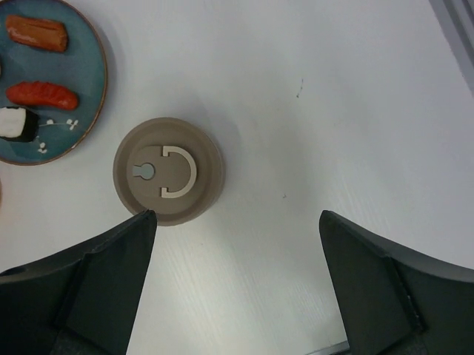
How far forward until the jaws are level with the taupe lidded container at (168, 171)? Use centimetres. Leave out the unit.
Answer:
12.2
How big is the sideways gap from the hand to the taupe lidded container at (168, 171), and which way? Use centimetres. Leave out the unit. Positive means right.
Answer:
-7.2
